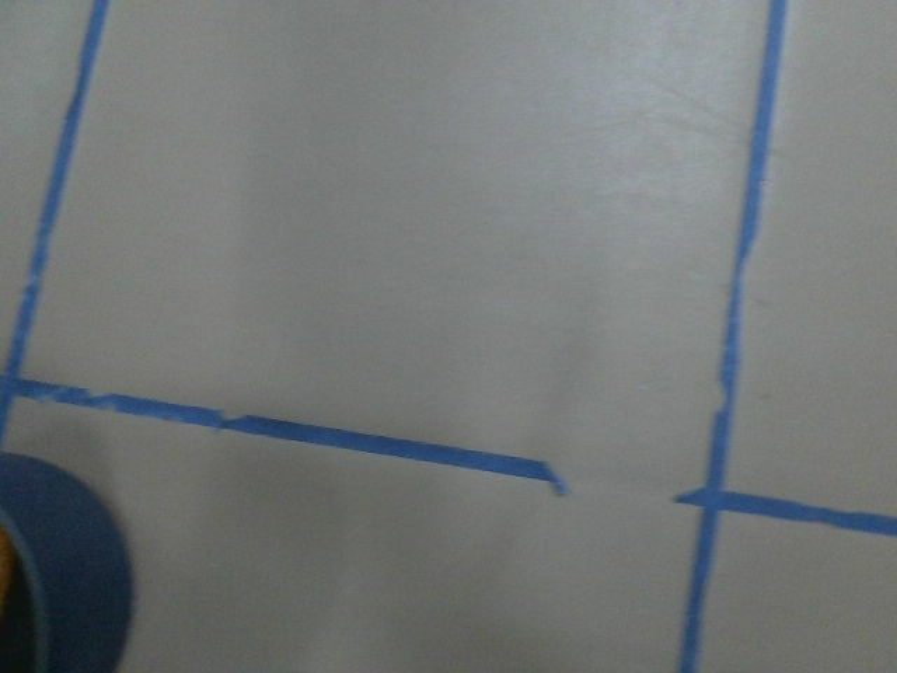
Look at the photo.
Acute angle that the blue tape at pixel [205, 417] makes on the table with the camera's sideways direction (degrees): 10
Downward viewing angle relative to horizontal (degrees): 83
